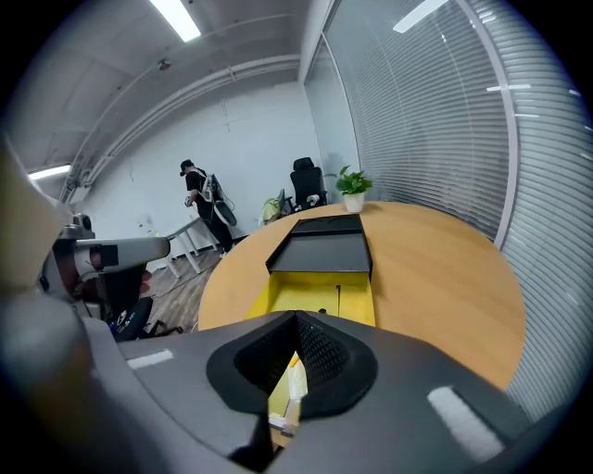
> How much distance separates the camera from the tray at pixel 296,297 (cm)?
27.3
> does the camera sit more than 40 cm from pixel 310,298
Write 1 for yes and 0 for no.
0
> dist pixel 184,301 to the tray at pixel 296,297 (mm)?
1886
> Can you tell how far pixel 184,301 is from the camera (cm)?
137.0
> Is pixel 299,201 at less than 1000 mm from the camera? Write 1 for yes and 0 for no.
0
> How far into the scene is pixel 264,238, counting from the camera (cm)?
61.8
